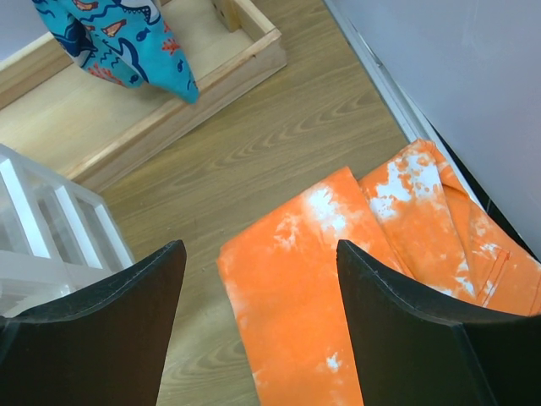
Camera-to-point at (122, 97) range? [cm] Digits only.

47.2

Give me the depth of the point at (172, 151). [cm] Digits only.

43.7

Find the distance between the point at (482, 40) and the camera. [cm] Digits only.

31.7

